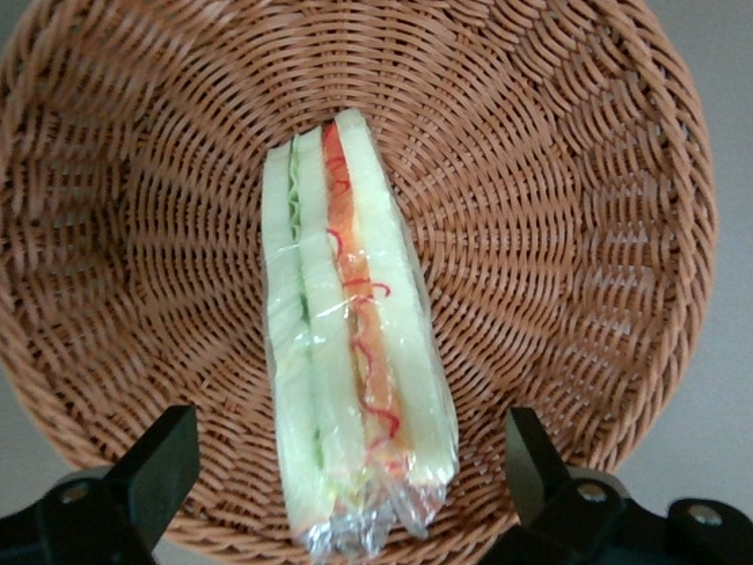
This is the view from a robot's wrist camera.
Would rotating the camera to the left push the reddish-brown wicker basket at [569, 186] further from the centre of view?
[1] no
[2] yes
[2] yes
Which way, right or left, is the wrong direction to pan the camera to centre the reddish-brown wicker basket at [569, 186]?
[1] left
[2] right
[1] left
